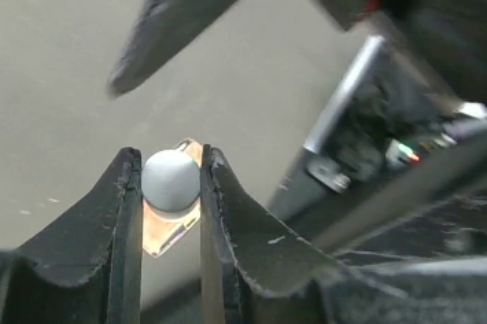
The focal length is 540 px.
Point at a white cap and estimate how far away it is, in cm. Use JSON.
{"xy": [172, 176], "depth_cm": 13.3}
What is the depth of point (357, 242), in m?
0.146
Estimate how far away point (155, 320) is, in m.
0.459
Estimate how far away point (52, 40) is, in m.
0.547
